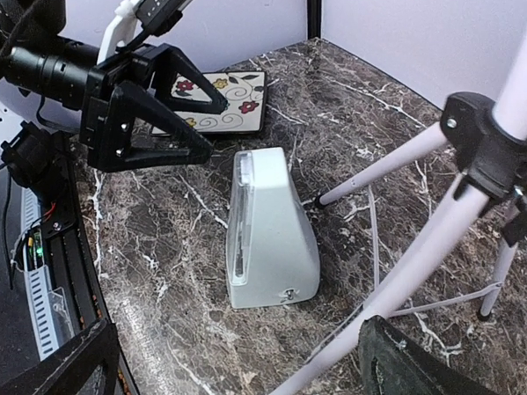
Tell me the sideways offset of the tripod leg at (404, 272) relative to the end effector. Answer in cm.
right 7.8 cm

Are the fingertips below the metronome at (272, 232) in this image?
yes

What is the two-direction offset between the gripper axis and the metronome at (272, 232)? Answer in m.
right 0.027 m; down 0.050 m

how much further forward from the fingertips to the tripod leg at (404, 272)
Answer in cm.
around 3.1 cm

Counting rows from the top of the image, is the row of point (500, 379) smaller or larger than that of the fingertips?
larger

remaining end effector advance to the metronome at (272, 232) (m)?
around 0.137 m

